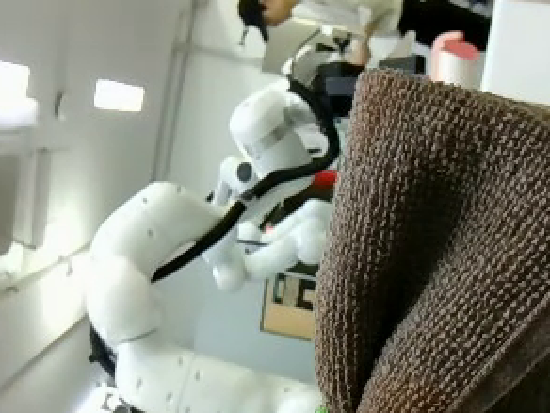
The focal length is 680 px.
The estimated depth of the spot at pixel column 191, row 132 from the camera is 5.52m.
From the cloth at column 477, row 247 to the spot at pixel column 46, row 49 it is 3.59m.
Of the pair the spot at pixel column 147, row 6 and the spot at pixel column 490, row 280, the one farther out is the spot at pixel column 147, row 6.
Between the spot at pixel column 537, row 142 and the spot at pixel column 170, row 72, the nearer to the camera turns out to be the spot at pixel column 537, row 142.
In the comparison between the spot at pixel column 72, row 340 and the cloth at column 477, row 247, the closer to the camera is the cloth at column 477, row 247.
From the spot at pixel column 490, row 280 to the spot at pixel column 191, row 132 it is 5.49m.
